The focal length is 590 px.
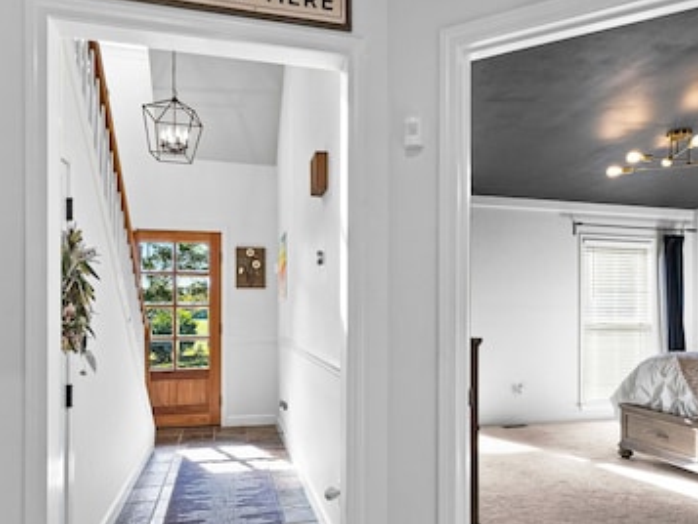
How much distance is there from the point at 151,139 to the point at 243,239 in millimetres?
1430

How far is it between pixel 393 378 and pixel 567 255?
5.58 meters

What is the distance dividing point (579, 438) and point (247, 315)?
12.6 ft

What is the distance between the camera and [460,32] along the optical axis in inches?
81.6

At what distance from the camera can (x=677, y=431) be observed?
14.4 ft

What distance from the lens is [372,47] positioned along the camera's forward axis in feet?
7.25

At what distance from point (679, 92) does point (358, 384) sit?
294cm

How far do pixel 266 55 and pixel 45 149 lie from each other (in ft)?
2.68

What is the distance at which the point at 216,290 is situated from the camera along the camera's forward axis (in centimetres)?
688

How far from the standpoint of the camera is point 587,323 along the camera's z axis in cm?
710

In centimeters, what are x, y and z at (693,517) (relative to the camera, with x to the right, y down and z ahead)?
(211, 156, 343)

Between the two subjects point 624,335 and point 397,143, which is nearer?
point 397,143

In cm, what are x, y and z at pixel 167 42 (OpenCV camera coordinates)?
(-62, -74, 213)

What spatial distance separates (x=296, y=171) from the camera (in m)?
4.98

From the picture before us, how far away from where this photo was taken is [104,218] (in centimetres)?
339

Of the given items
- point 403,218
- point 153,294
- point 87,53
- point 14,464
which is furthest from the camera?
point 153,294

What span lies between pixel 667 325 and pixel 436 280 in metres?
6.39

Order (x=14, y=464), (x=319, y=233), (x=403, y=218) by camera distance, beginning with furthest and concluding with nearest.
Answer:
(x=319, y=233)
(x=403, y=218)
(x=14, y=464)

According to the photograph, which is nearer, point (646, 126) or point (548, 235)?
point (646, 126)

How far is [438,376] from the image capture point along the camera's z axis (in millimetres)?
2004

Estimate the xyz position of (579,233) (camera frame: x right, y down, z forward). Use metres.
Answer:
(2.78, -0.32, 7.10)

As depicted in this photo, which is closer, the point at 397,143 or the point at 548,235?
the point at 397,143

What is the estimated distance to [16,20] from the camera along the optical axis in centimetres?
191
